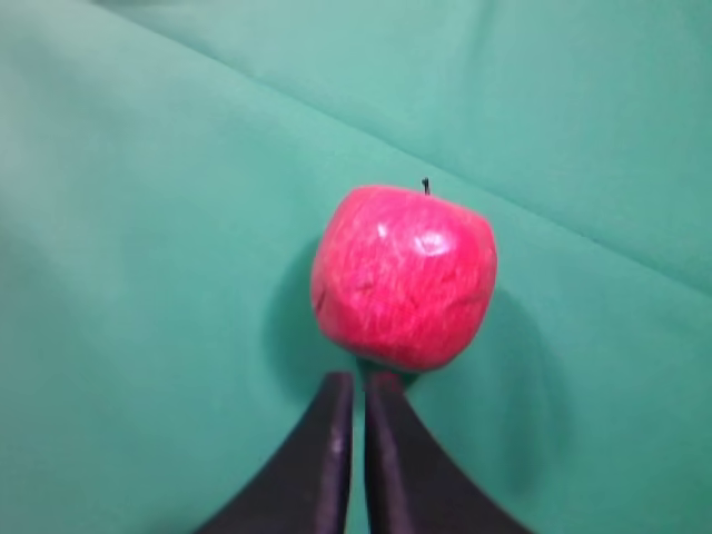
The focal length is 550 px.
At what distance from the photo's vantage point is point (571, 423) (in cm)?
26.7

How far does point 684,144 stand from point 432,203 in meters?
0.162

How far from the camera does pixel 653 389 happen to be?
10.56 inches

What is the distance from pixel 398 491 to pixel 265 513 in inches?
0.71

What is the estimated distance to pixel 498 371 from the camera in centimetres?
27.0

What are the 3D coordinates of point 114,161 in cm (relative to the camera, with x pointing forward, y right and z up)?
(28.3, -12.3, 4.9)

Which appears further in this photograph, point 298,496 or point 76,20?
point 76,20

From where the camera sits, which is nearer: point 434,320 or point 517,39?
point 434,320

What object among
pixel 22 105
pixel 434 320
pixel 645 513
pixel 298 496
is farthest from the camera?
pixel 22 105

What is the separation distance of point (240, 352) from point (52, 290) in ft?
0.324

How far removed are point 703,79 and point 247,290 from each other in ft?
0.846

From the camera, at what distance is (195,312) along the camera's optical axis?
274mm

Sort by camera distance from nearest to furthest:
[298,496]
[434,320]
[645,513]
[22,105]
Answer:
[298,496], [434,320], [645,513], [22,105]

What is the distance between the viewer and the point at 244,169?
0.282 metres

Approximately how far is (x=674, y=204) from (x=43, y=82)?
0.328 m

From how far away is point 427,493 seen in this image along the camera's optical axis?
7.4 cm

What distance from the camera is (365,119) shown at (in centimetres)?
28.4

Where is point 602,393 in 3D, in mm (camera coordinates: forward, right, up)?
(268, 120, -66)

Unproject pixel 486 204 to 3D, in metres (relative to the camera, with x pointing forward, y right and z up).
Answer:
(0.279, 0.067, 0.027)

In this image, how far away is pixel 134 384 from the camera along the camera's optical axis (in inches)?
10.65

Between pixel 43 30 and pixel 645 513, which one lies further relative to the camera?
pixel 43 30

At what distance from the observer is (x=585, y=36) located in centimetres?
28.8

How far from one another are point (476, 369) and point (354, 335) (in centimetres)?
9.0
